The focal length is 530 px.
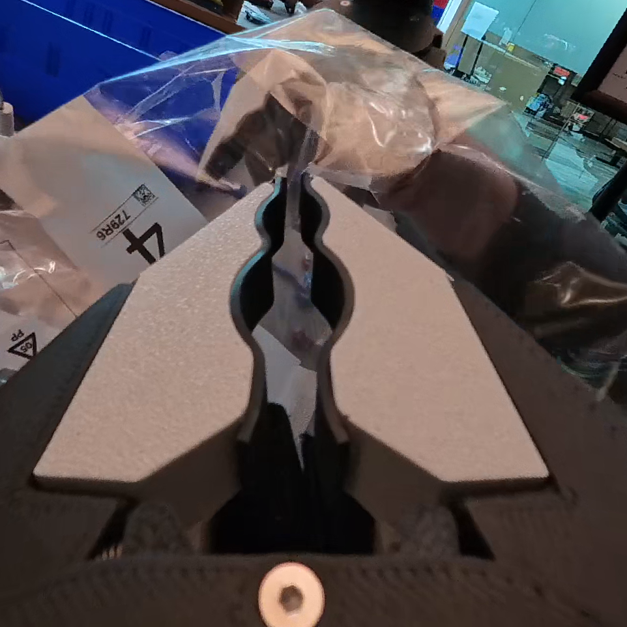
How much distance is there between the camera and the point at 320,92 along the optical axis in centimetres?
16.2

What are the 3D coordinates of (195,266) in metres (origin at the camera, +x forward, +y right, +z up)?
(0.098, -0.023, 0.010)

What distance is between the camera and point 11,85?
1.366ft

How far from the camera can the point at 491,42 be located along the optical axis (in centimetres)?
385.5

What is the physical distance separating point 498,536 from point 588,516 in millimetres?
11

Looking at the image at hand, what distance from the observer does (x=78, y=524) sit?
62 millimetres

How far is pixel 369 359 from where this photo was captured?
82mm

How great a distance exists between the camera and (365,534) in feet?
0.775

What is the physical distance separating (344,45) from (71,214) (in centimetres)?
11.1

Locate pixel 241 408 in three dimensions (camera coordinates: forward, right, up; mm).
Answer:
(74, -10, -12)

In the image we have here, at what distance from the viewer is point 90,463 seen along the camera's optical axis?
0.068 m

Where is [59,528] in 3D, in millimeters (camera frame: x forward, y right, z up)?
(62, -29, -23)

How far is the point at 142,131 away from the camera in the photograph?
0.161 m

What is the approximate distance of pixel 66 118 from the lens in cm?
16.0
